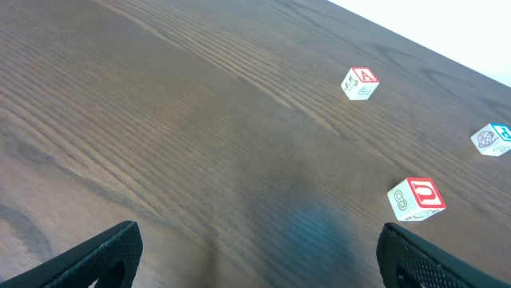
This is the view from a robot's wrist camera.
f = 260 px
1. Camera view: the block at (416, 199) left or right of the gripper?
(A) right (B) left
(A)
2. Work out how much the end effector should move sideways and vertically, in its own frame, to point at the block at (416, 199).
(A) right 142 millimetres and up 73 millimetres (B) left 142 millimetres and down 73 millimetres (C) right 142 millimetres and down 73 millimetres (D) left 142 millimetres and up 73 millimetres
(C)
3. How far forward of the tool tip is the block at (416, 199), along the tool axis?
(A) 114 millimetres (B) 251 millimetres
(A)
